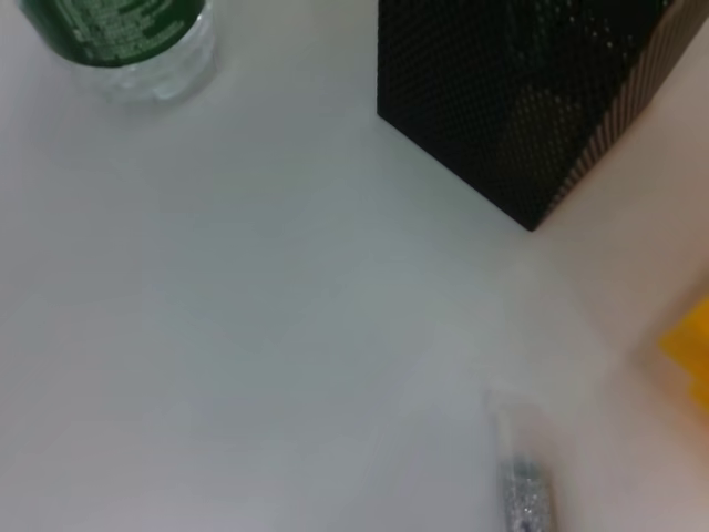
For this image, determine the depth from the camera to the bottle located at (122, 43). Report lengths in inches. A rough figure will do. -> ~8 in
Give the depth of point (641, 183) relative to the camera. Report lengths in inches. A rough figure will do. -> ~9 in
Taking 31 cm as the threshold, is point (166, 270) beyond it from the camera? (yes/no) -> No
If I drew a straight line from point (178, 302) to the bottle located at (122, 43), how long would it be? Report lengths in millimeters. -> ~82 mm
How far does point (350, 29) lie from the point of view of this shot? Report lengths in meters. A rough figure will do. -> ~0.25 m
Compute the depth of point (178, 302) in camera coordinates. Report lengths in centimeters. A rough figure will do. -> ~22 cm
